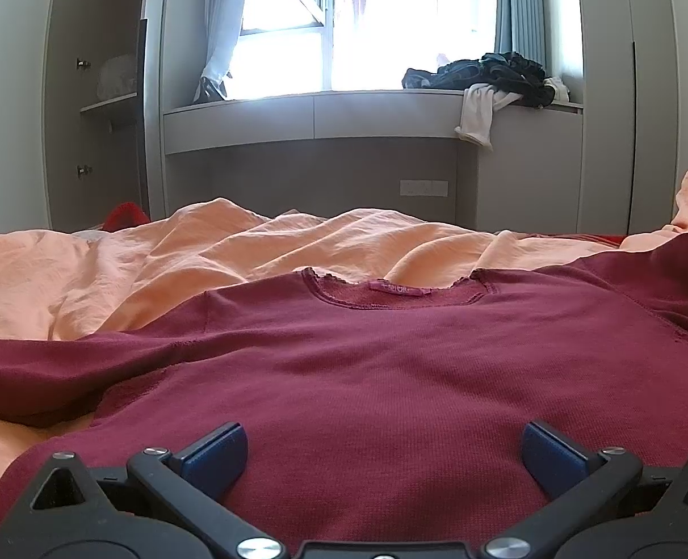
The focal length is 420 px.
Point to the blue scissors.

can't see any blue scissors

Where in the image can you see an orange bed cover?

(96, 274)

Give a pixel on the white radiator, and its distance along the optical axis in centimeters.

not visible

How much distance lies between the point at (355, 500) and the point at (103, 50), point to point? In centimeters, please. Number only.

249.6

